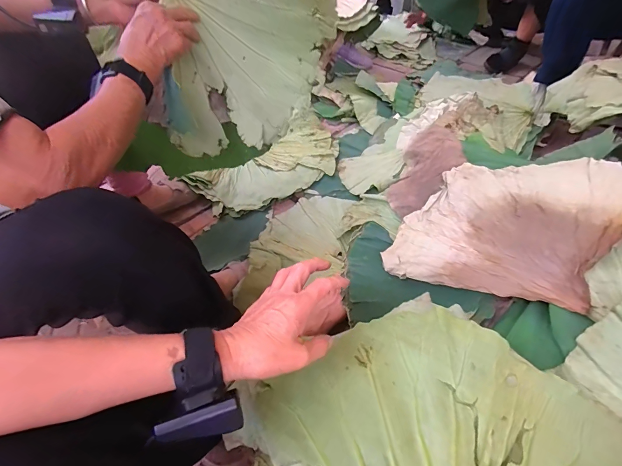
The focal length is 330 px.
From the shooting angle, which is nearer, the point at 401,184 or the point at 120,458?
the point at 120,458

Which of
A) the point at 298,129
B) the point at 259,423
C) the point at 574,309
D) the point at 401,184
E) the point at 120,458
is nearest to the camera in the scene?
the point at 120,458

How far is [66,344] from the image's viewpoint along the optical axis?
0.239m

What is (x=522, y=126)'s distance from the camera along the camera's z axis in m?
1.029

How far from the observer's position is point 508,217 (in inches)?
24.04

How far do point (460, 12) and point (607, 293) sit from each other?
4.600 ft

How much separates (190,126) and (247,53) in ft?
0.556

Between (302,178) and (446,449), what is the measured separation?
29.55 inches

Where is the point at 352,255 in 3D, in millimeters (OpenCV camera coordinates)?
(82, 45, 661)

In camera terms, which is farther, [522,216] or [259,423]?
[522,216]

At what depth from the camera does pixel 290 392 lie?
37.1cm

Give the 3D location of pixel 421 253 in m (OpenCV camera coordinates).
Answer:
(0.209, 0.038, 0.633)

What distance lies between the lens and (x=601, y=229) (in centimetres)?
56.3

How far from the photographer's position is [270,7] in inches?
22.19

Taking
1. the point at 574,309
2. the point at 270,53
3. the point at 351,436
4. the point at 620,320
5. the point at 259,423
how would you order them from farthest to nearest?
the point at 270,53 → the point at 574,309 → the point at 620,320 → the point at 259,423 → the point at 351,436

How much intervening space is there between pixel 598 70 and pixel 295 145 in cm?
79.0

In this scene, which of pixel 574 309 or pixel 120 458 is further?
pixel 574 309

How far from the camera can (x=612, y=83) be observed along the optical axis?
722mm

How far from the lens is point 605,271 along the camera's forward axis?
0.557 meters

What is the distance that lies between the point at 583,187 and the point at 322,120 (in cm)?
83.2

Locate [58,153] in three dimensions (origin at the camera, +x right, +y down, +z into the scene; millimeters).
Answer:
(-262, -83, 347)

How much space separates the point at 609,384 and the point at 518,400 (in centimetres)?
21.9

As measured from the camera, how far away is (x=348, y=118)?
47.49 inches
